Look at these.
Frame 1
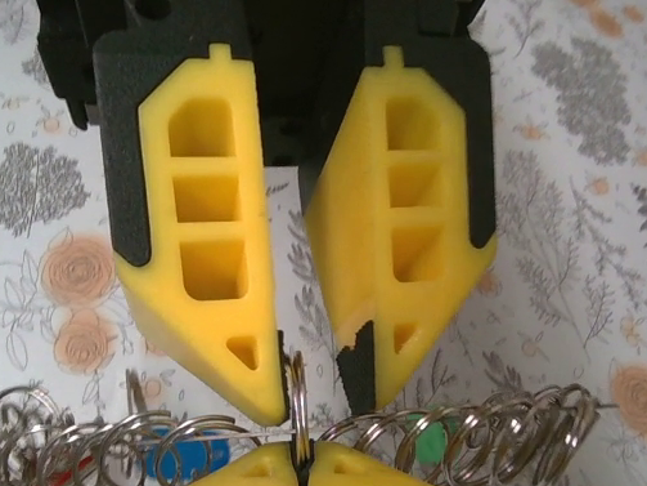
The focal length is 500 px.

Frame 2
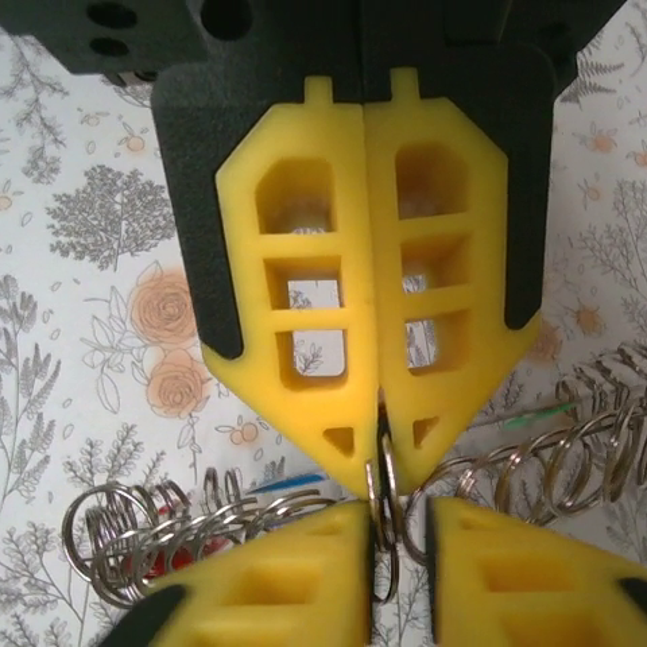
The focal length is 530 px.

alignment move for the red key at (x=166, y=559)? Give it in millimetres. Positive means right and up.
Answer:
(-99, -115)
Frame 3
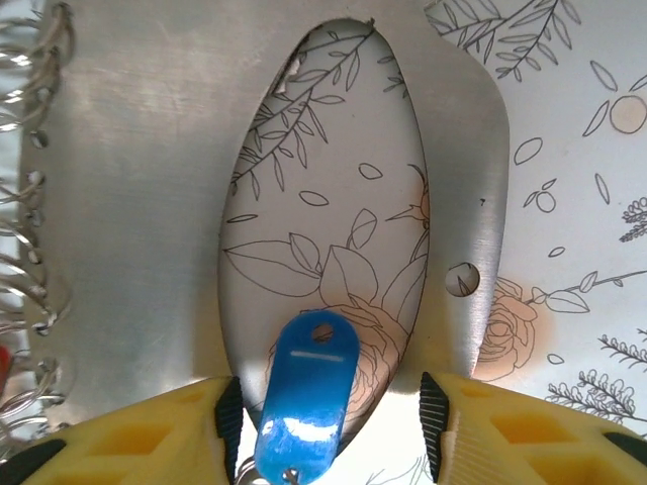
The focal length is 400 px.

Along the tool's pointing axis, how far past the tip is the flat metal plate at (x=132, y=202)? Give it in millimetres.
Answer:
27
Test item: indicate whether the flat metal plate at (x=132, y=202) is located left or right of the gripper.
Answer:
left
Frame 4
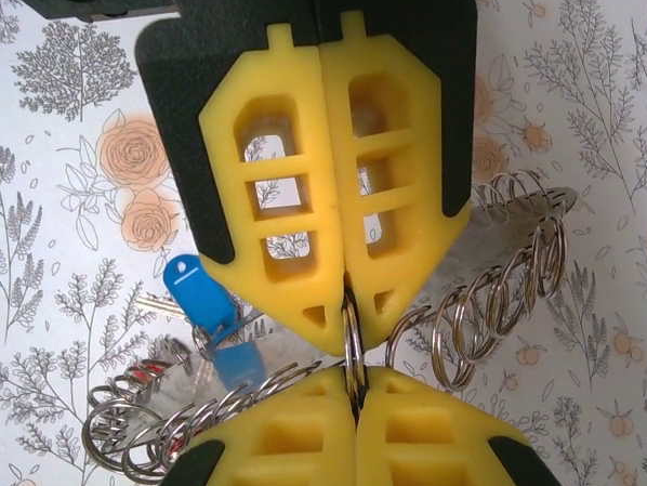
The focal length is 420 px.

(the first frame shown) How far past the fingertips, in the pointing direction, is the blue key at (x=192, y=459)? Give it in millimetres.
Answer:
102
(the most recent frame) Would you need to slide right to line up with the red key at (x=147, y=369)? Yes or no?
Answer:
No.
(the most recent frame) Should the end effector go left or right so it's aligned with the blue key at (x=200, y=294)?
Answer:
left
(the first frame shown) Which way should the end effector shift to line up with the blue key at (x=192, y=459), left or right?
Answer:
left
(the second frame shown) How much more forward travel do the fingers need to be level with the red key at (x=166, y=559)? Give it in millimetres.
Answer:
91
